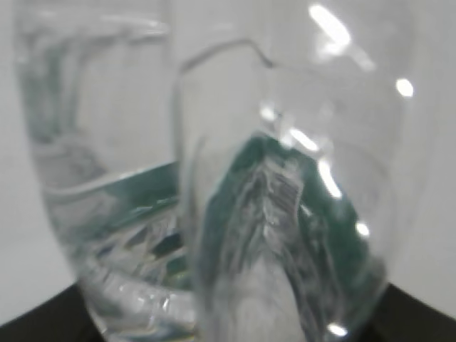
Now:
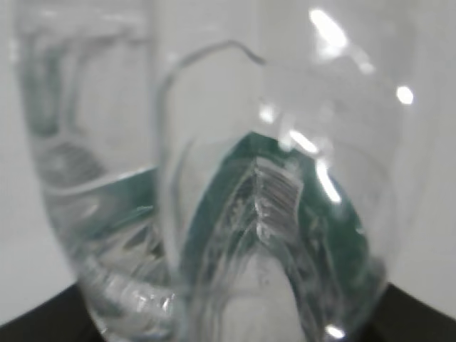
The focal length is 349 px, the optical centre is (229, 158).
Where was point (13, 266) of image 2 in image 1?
[19, 268]
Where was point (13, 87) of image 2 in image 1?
[15, 91]
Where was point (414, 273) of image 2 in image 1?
[420, 269]
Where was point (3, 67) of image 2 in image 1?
[5, 71]
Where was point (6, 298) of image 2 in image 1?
[13, 301]
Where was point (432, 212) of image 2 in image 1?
[437, 207]
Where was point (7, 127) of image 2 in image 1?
[10, 131]
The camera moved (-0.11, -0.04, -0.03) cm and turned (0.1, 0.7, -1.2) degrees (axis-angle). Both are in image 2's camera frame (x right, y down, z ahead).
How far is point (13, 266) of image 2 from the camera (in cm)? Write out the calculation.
Same point in image 1: (19, 268)
Lens distortion: small
With the camera's turn undone = (19, 268) rotated by (-0.1, -0.7, 1.2) degrees = (11, 265)
Shift in x = 11 - 13 = -2 px, too small to triangulate
Depth ≈ 27.2 cm
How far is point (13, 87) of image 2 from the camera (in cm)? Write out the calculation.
Same point in image 1: (15, 91)
Lens distortion: small
With the camera's turn undone = (15, 91) rotated by (-0.1, -0.7, 1.2) degrees = (11, 87)
Shift in x = 11 - 13 = -2 px, too small to triangulate
Depth ≈ 26.1 cm
